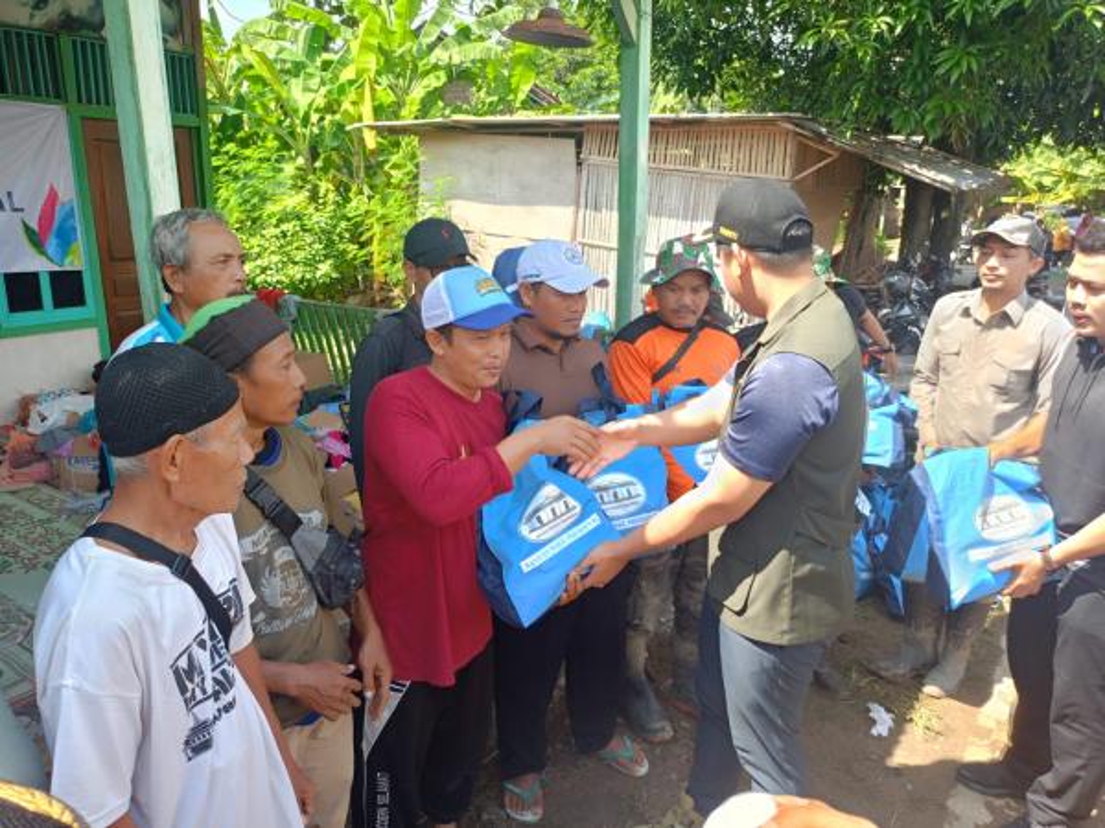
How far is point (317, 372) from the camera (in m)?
5.377
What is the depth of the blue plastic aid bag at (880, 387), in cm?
390.6
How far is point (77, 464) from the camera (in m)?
4.789
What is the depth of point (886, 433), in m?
3.771
